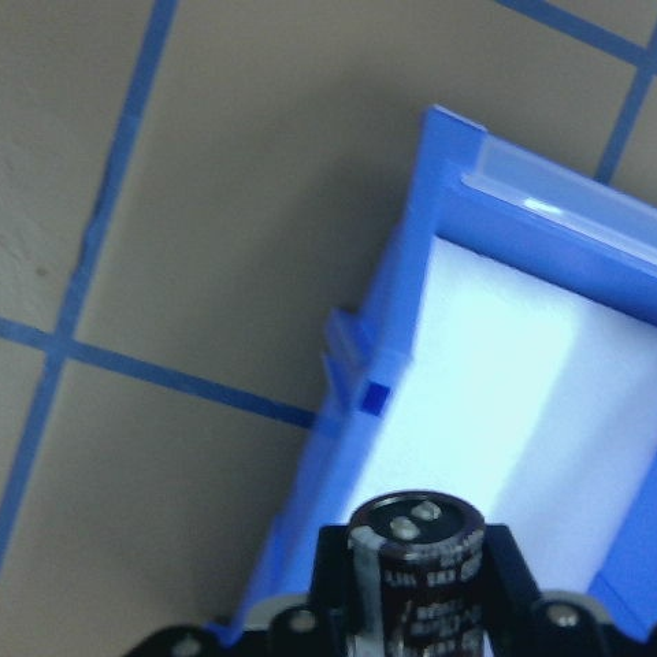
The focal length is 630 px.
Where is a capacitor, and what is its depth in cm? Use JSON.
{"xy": [415, 541], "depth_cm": 12.5}
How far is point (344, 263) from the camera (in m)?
0.330
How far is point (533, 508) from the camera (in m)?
0.367
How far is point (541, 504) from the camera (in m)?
0.367
